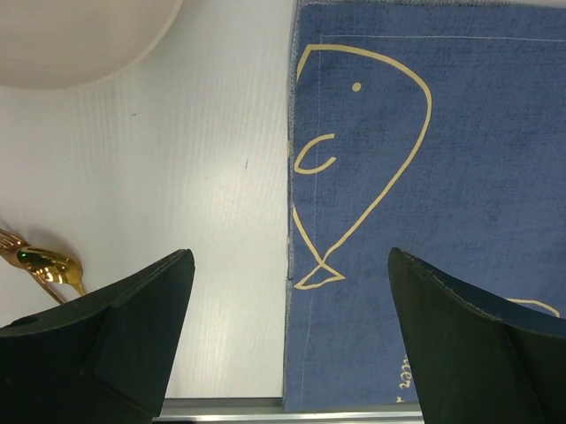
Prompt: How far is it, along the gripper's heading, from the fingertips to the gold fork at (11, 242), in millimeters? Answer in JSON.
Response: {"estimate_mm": 71}

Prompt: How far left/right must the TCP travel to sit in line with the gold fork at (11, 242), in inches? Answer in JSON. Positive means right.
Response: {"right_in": -8.6}

